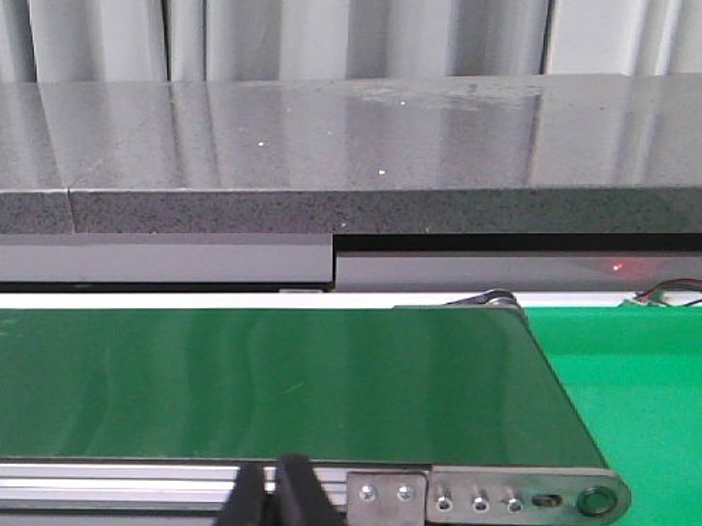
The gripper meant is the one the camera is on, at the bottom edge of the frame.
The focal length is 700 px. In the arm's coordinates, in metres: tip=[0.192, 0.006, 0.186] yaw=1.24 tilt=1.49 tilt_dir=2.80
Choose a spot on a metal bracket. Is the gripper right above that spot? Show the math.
Metal bracket: pixel (387, 502)
Going straight down, the gripper lands: below the picture
Offset right in the picture ~ 0.047 m
Offset up in the picture ~ 0.146 m
Picture right, in the arm's axes = (cos(yaw), sin(yaw)) = (cos(1.24), sin(1.24)) = (0.325, 0.946)
Picture up, in the arm's axes = (-sin(yaw), cos(yaw)) = (-0.946, 0.325)
Move = offset right * picture right + offset up * picture up = 0.047 * (0.325, 0.946) + 0.146 * (-0.946, 0.325) = (-0.123, 0.092) m
Target = tip + move = (0.192, 0.006) + (-0.123, 0.092) = (0.069, 0.098) m
Length of the move = sqrt((-0.123)**2 + 0.092**2) = 0.154 m
Lined up (within 0.02 m)? 0.154 >= 0.02, so no
